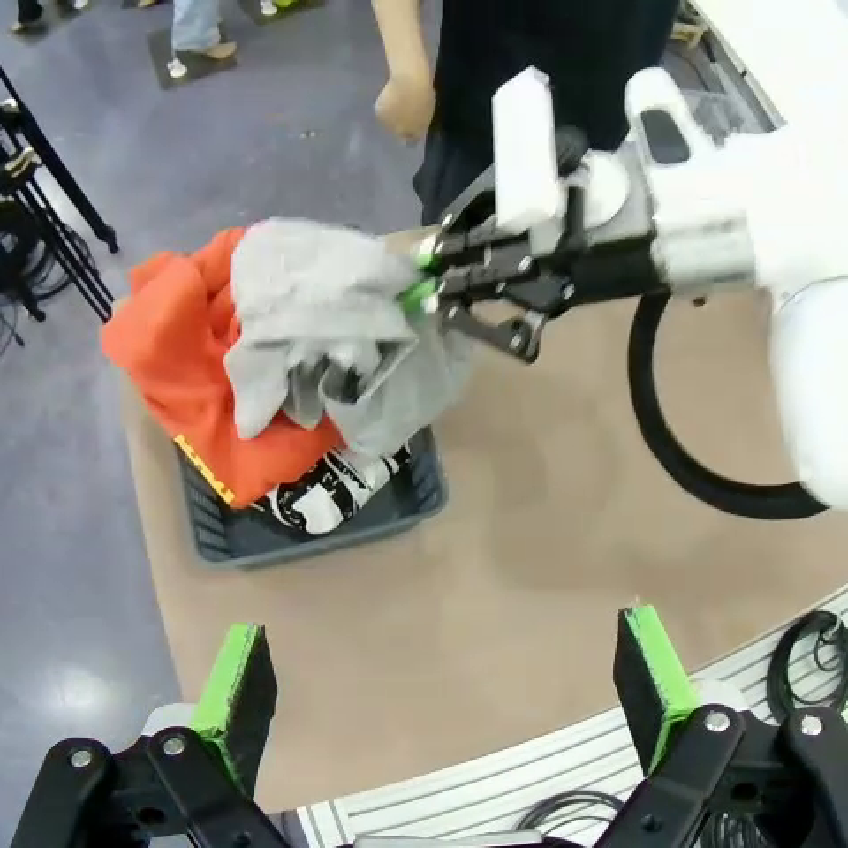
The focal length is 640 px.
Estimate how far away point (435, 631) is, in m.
0.62
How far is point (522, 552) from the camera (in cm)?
65.8
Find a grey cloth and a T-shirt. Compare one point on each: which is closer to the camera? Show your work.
Grey cloth: pixel (329, 345), depth ≈ 38.4 cm
T-shirt: pixel (589, 45), depth ≈ 73.2 cm
Compare the depths: 38.4 < 73.2
Closer to the camera: grey cloth
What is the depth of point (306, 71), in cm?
197.4
